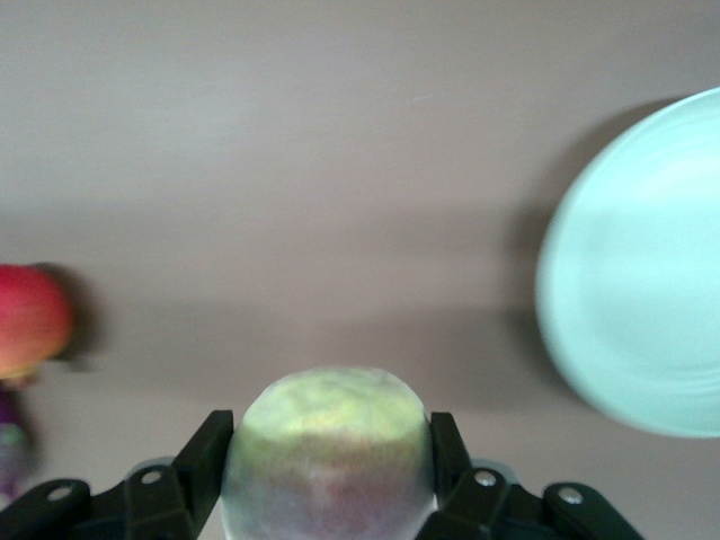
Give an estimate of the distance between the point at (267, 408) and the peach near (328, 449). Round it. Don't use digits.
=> Three centimetres.
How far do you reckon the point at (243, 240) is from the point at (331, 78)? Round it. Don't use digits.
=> Thirteen centimetres.
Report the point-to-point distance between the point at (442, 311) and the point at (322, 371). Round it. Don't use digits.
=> Eighteen centimetres.
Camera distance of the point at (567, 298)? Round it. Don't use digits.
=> Twenty-nine centimetres.
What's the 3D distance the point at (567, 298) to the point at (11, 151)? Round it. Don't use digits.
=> Forty centimetres.
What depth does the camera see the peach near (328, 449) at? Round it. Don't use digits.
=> Thirteen centimetres.
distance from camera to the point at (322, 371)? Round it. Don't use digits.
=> Fifteen centimetres.
